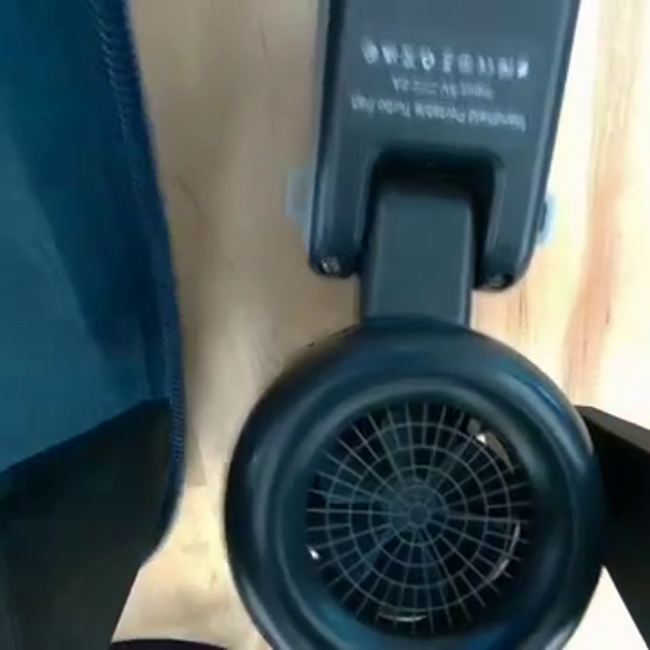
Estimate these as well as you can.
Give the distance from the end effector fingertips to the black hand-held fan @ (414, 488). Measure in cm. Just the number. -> 2.9
